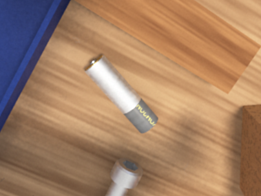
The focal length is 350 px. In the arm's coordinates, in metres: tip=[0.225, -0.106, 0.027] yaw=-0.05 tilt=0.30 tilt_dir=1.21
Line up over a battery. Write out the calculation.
Battery: pixel (121, 93)
Going straight down, the gripper lands at: (131, 105)
Gap right in the image: about -0.005 m
Gap up in the image: about 0.007 m
Image right, in the arm's axes = (cos(yaw), sin(yaw)) = (cos(-0.05), sin(-0.05)) = (0.999, -0.050)
Image up, in the arm's axes = (-sin(yaw), cos(yaw)) = (0.050, 0.999)
Move = gap right * image right + gap up * image up = -0.005 * (0.999, -0.050) + 0.007 * (0.050, 0.999) = (-0.005, 0.007) m
Goal = tip + move = (0.225, -0.106) + (-0.005, 0.007) = (0.220, -0.099) m
Distance to move = sqrt((-0.005)^2 + 0.007^2) = 0.009 m
Already lined up (within 0.02 m)? 0.009 < 0.02, so yes
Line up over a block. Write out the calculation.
Block: pixel (166, 19)
Going straight down, the gripper lands at: (131, 105)
Gap right in the image: about 0.019 m
Gap up in the image: about 0.048 m
Image right, in the arm's axes = (cos(yaw), sin(yaw)) = (cos(-0.05), sin(-0.05)) = (0.999, -0.050)
Image up, in the arm's axes = (-sin(yaw), cos(yaw)) = (0.050, 0.999)
Move = gap right * image right + gap up * image up = 0.019 * (0.999, -0.050) + 0.048 * (0.050, 0.999) = (0.021, 0.047) m
Goal = tip + move = (0.225, -0.106) + (0.021, 0.047) = (0.246, -0.059) m
Distance to move = sqrt(0.021^2 + 0.047^2) = 0.051 m
Already lined up (within 0.02 m)? 0.051 >= 0.02, so no
